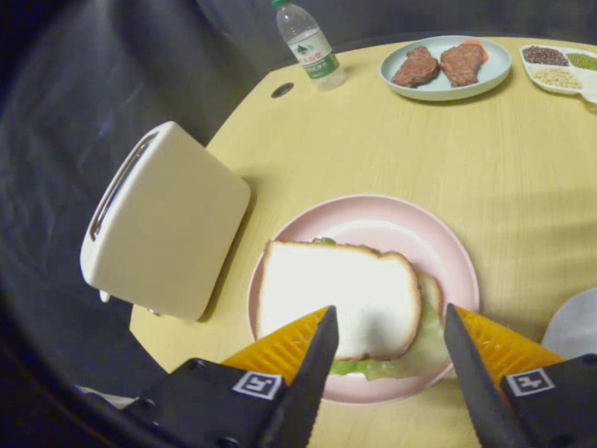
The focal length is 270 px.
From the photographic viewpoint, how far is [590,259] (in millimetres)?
122

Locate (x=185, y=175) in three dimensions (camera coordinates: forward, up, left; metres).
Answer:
(0.298, 0.059, 0.136)

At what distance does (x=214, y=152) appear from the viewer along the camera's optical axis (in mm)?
571

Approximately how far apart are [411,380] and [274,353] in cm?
13.0

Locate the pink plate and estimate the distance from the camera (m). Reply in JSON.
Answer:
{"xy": [391, 226], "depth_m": 0.236}

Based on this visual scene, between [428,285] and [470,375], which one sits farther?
[428,285]

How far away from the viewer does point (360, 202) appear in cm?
25.6

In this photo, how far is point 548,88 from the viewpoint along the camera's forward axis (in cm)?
19.5

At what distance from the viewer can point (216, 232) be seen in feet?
1.124

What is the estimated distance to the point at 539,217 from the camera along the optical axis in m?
0.165

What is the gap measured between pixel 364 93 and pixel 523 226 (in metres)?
0.350

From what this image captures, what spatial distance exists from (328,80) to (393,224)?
36.2cm

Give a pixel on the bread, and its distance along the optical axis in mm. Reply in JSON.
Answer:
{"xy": [336, 296], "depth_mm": 201}

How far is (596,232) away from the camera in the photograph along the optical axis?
0.125 meters

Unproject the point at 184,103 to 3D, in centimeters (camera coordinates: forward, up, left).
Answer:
(67.9, 37.2, 36.9)

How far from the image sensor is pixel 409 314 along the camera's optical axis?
0.167m

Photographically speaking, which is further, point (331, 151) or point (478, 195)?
point (331, 151)

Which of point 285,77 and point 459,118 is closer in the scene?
point 459,118

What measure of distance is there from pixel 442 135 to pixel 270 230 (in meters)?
0.247
